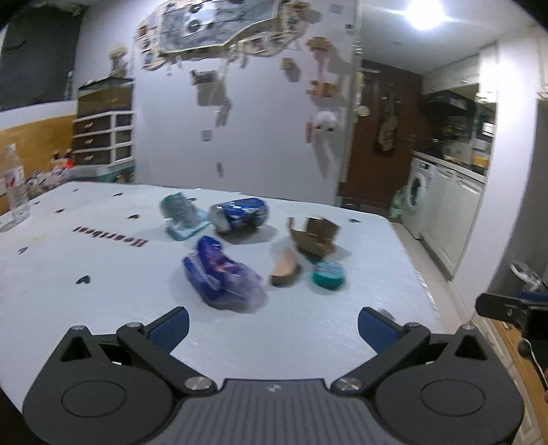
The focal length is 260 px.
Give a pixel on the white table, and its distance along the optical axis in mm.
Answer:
[85,305], 264 mm

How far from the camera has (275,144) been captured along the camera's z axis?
112.5 centimetres

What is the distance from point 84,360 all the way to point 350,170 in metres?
3.309

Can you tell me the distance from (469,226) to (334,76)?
56.28 inches

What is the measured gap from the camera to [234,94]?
1043 mm

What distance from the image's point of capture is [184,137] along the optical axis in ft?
3.865

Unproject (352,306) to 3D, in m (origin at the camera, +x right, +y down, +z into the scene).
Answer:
(0.105, 0.075, 0.323)

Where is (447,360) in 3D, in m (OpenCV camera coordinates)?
(0.054, 0.035, 0.061)

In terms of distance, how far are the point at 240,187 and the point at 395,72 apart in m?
2.780

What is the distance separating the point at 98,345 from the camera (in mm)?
70

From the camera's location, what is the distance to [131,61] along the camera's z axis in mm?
990

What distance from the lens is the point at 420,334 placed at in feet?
0.267

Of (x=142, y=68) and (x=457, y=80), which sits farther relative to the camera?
(x=457, y=80)

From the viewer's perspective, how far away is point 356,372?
0.065 meters

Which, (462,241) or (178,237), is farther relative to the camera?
(462,241)

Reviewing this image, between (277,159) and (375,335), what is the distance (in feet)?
3.752

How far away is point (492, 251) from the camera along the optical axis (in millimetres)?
1146

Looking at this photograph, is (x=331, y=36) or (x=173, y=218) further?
(x=331, y=36)
